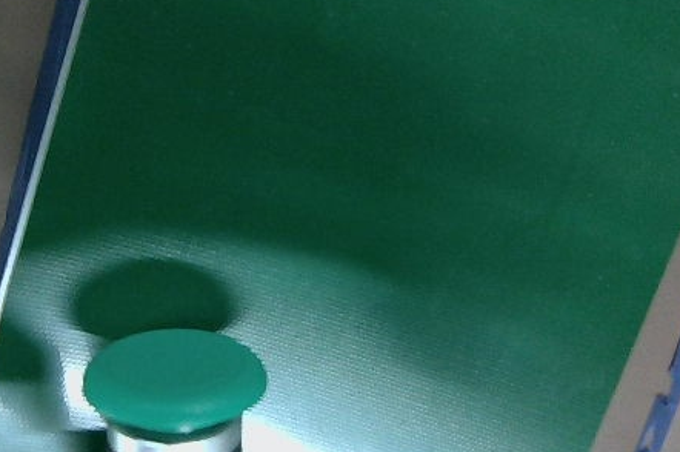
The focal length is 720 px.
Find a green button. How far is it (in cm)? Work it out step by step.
Location: (168, 382)
Edge pixels: (86, 381), (265, 381)
Size in the image = 265 − 86 = 179 px
Physical size ≈ 3.8 cm
Depth = focal length × physical size ÷ size in the image = 720 × 3.8 ÷ 179 = 15.3 cm
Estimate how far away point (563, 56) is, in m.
0.164
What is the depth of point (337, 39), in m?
0.159
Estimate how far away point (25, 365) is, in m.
0.166
